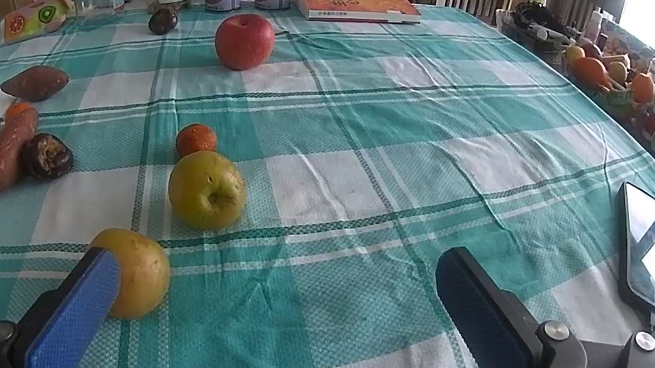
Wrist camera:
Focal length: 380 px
Q1. If the book @ column 356, row 2 is tapped gently on its right side as the camera sees it, so it shifts a bit, are the small orange @ column 196, row 140 and the book @ column 356, row 2 further apart or closer together afterwards?
A1. closer together

Q2. Would pulling the book @ column 356, row 2 toward the red apple @ column 245, row 41 mean dragging it to the right in the image?
A2. no

Q3. Stitching this image onto the right end of a panorama, would the small orange @ column 196, row 140 sit nearer the stitch line than the far edge?
A3. yes

